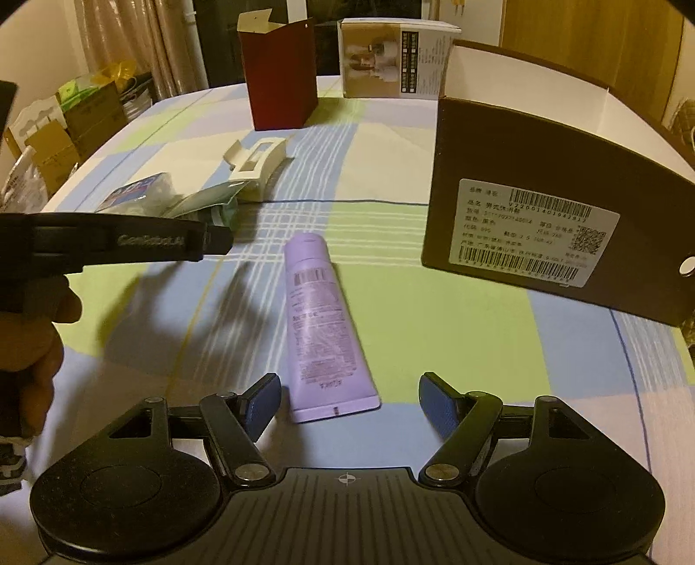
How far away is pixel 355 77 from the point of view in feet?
1.35

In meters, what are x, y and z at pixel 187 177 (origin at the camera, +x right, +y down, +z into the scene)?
(-0.181, -0.140, 0.318)

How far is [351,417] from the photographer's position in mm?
156

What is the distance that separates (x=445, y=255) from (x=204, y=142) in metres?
0.36

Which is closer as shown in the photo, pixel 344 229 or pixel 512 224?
pixel 512 224

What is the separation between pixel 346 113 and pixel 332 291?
333 mm

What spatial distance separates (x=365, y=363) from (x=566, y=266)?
0.14m

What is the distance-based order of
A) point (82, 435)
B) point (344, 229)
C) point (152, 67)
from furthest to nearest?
point (152, 67) → point (344, 229) → point (82, 435)

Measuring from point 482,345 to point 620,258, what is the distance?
0.11 meters

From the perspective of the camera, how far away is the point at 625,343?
0.544 ft

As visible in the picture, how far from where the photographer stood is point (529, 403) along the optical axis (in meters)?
0.15

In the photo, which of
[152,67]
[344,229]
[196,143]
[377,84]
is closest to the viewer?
[344,229]

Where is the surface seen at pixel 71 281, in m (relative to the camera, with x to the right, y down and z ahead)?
(-0.265, -0.019, 0.229)

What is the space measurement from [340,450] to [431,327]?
88mm

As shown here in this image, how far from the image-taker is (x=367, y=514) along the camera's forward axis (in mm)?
47

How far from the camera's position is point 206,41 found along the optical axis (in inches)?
48.53

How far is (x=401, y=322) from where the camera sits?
7.49 inches

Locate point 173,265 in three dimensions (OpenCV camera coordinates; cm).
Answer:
(-13.7, -2.8, 23.1)

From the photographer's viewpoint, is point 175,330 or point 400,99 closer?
point 175,330

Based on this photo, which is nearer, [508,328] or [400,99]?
[508,328]

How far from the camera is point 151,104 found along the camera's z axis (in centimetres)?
113.3

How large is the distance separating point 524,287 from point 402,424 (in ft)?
0.42

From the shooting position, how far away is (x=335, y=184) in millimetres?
285
